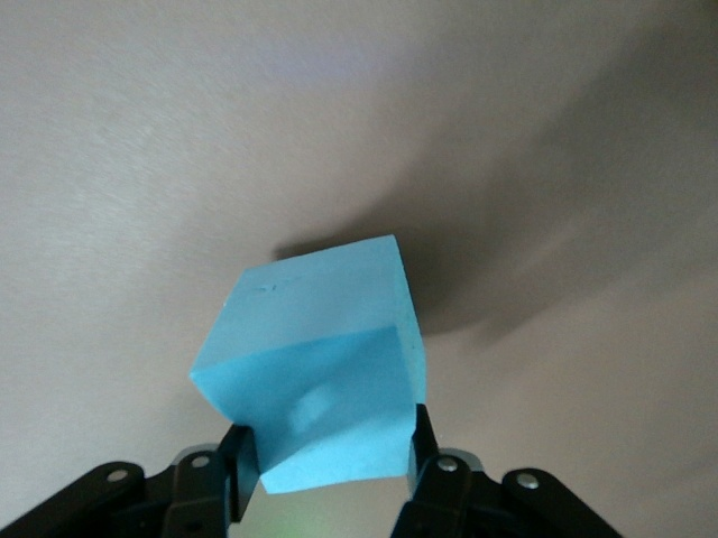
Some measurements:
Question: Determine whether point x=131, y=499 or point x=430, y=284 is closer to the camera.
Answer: point x=131, y=499

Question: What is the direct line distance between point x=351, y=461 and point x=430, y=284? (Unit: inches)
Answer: roughly 3.2in

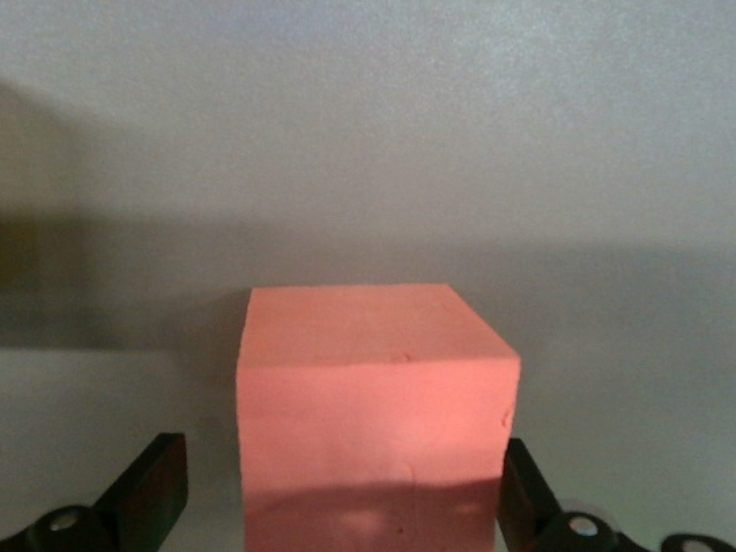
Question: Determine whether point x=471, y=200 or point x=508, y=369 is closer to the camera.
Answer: point x=508, y=369

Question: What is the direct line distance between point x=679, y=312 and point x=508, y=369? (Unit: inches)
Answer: roughly 4.2in

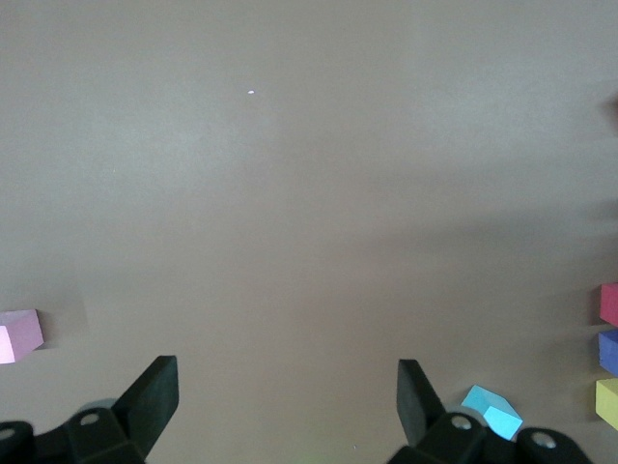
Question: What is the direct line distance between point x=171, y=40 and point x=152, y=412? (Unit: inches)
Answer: roughly 21.0in

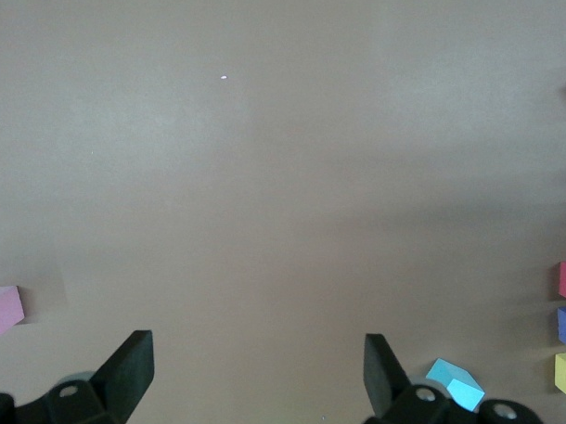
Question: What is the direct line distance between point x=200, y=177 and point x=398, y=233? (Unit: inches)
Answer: roughly 13.0in

